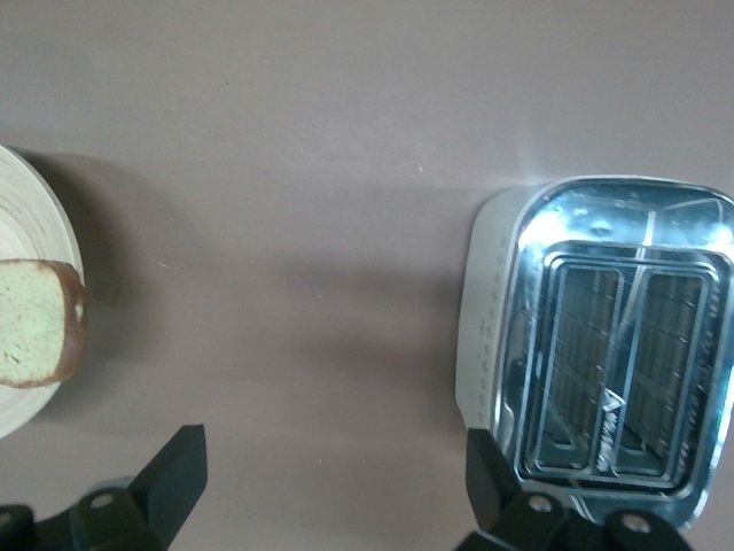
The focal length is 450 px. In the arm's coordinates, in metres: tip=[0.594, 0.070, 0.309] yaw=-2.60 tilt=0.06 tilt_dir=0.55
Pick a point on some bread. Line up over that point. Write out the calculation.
Bread: at (41, 292)
Spot straight below the gripper: (373, 299)
Gap right in the picture ≈ -0.326 m
Gap up in the picture ≈ 0.017 m
Picture right, in the arm's axes = (cos(yaw), sin(yaw)) = (cos(-2.60), sin(-2.60)) = (-0.857, -0.516)
Picture up, in the arm's axes = (-sin(yaw), cos(yaw)) = (0.516, -0.857)
Move = gap right × picture right + gap up × picture up = -0.326 × (-0.857, -0.516) + 0.017 × (0.516, -0.857) = (0.288, 0.154) m
Goal = tip + move = (0.594, 0.070) + (0.288, 0.154) = (0.882, 0.224) m
Distance to move = √(0.288² + 0.154²) = 0.327 m
Lined up already (within 0.02 m)? 0.327 ≥ 0.02, so no
